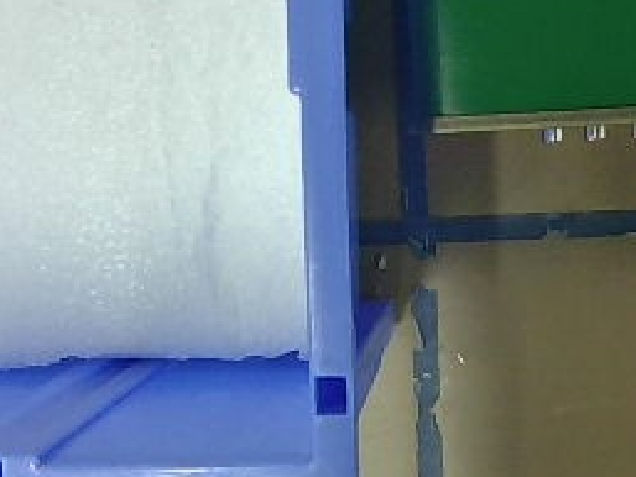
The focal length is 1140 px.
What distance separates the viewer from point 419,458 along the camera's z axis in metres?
0.440

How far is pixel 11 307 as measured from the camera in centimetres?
42.8

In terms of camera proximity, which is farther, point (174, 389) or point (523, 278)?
point (523, 278)

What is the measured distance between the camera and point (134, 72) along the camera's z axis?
0.414 m

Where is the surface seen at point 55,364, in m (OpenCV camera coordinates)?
(-0.095, 0.046, 0.430)

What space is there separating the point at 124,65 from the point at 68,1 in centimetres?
3.0

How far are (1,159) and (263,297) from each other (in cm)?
10.6

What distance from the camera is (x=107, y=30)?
0.414 metres

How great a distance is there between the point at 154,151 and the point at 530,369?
0.161 m

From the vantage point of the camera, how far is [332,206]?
11.99 inches

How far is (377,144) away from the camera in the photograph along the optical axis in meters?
0.428

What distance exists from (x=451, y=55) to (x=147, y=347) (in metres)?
0.157

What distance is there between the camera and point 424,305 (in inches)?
17.05

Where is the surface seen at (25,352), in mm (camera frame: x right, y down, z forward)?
(-105, 41, 429)

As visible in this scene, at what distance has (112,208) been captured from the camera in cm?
42.0

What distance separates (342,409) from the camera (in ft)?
1.008

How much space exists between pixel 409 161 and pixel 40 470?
7.03 inches

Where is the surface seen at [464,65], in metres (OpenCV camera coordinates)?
(0.045, -0.054, 0.354)

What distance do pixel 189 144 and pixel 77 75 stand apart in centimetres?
4.6
